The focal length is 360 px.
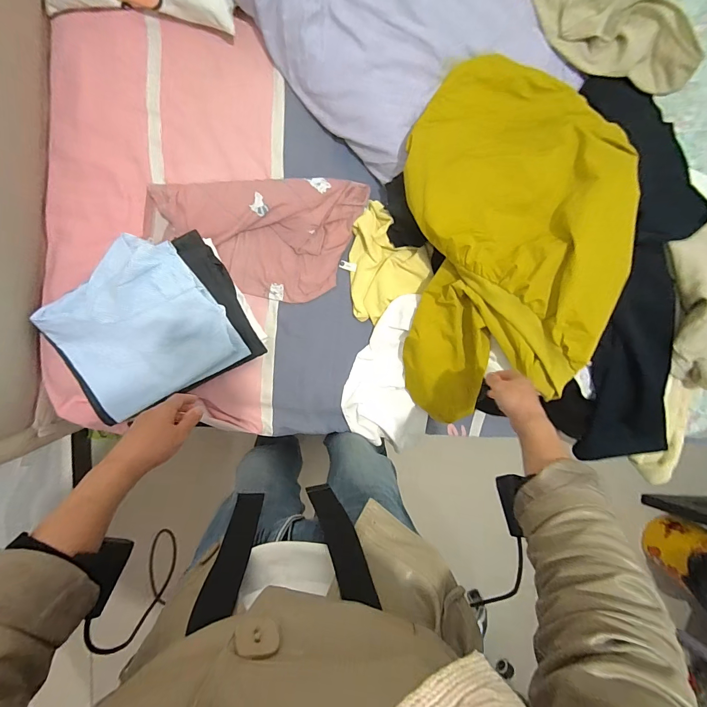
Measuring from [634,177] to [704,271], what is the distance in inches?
6.94

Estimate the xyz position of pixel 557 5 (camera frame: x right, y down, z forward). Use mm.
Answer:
(379, -645, 667)

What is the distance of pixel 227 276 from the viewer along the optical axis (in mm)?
674

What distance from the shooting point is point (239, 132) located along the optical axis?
74.4 centimetres

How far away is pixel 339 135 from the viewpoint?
71.3 centimetres

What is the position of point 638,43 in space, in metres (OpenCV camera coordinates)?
(0.508, -0.552, 0.641)

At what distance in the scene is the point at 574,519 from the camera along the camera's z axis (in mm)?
339

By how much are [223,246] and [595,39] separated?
79.9 centimetres

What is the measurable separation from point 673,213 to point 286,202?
2.182 feet

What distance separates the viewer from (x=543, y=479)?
0.378m

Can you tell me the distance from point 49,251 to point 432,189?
2.500ft

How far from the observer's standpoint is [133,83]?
2.354 ft

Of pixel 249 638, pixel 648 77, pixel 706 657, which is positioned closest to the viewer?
pixel 249 638

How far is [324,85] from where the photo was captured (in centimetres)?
69.8

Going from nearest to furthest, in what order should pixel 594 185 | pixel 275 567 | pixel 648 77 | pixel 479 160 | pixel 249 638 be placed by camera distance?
pixel 249 638 → pixel 275 567 → pixel 594 185 → pixel 479 160 → pixel 648 77

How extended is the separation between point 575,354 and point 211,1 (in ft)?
2.940

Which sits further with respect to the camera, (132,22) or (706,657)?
(706,657)

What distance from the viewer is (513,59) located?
67.4cm

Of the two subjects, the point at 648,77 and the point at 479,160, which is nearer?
the point at 479,160

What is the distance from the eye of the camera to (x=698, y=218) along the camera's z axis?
0.548 metres

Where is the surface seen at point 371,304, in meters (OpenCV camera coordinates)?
(0.038, -0.103, 0.758)

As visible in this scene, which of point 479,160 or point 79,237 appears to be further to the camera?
point 79,237

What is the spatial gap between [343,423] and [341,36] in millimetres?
758
